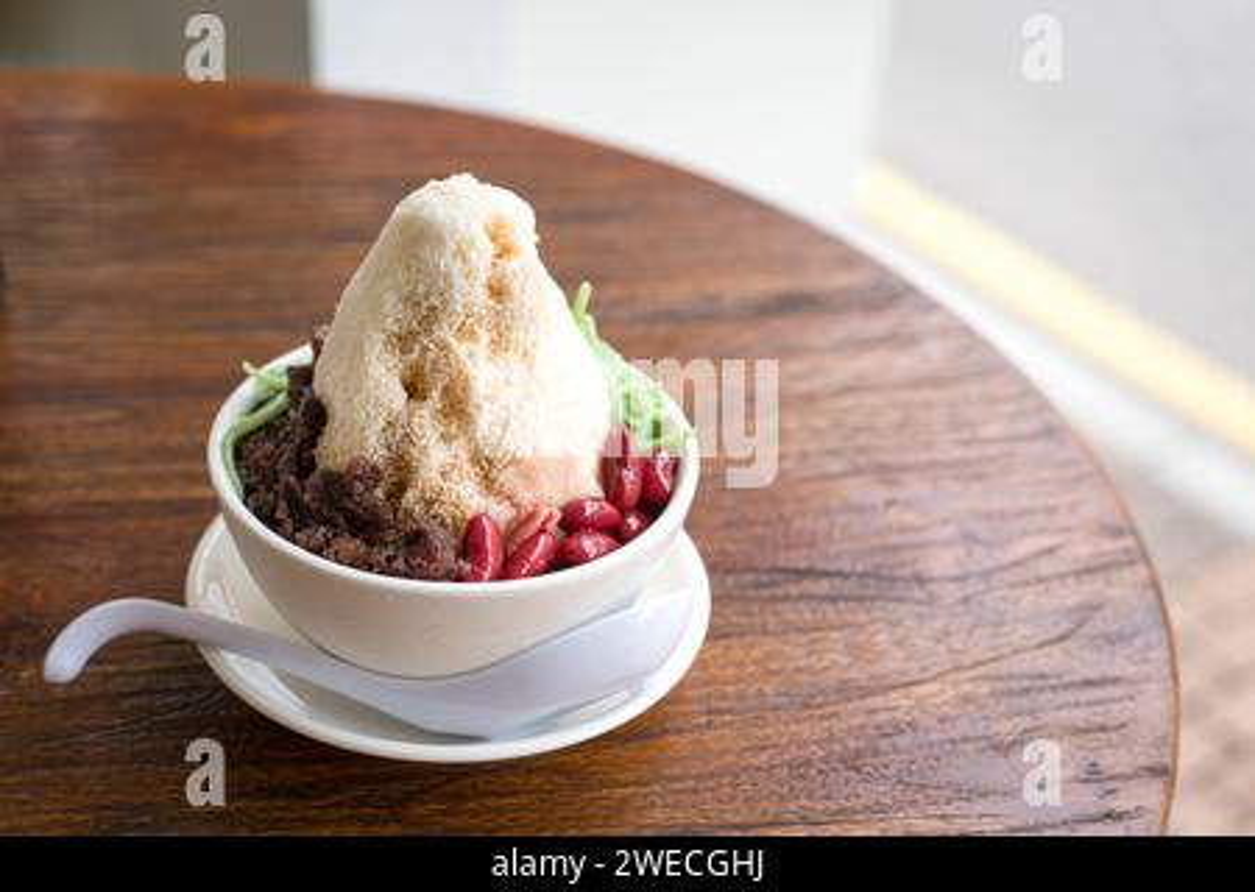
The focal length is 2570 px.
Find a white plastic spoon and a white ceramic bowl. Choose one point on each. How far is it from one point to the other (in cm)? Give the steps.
White plastic spoon: pixel (419, 701), depth ~ 67.7 cm
White ceramic bowl: pixel (433, 609), depth ~ 66.0 cm
Difference in the image plane ~ 2.6 cm
Depth difference = 67.7 - 66.0 = 1.7 cm
Straight-line distance = sqrt(difference in the image plane**2 + depth difference**2) = sqrt(2.6**2 + 1.7**2) = 3.1 cm
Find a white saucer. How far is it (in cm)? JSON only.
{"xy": [386, 731], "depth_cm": 68.5}
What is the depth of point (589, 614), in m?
0.684
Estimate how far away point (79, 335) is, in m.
0.870
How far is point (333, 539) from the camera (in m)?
0.674
